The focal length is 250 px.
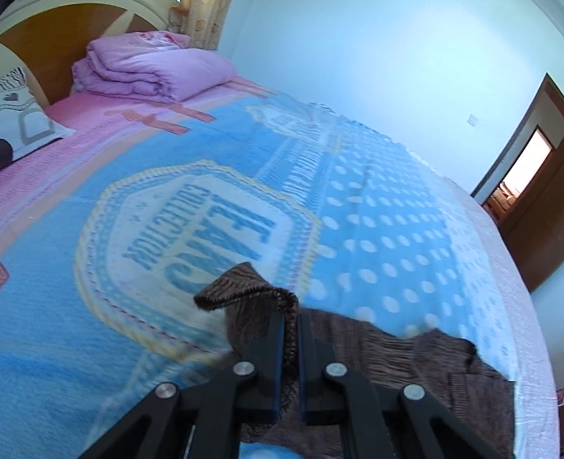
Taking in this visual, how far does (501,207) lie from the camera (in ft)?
10.79

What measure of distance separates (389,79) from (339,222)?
1.80 m

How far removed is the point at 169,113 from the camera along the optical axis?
545 millimetres

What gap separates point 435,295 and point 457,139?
198.4 centimetres

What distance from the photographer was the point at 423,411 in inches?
1.77

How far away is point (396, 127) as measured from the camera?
180.3 cm

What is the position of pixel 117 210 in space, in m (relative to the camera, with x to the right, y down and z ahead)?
(-0.227, -0.031, 0.296)

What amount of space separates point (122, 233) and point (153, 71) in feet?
1.87

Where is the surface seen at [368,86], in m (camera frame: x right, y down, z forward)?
(0.661, -1.146, 1.676)

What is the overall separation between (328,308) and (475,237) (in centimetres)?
71.7

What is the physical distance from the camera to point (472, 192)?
6.127ft

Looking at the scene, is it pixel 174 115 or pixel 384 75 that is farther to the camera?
pixel 384 75

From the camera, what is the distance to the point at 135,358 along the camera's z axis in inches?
7.13

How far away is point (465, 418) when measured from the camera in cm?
20.6

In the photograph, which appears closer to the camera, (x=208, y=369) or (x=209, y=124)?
(x=208, y=369)

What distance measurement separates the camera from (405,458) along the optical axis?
1.52 inches

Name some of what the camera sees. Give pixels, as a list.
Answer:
- sleeve (244, 288)

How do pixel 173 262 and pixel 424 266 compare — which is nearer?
pixel 173 262
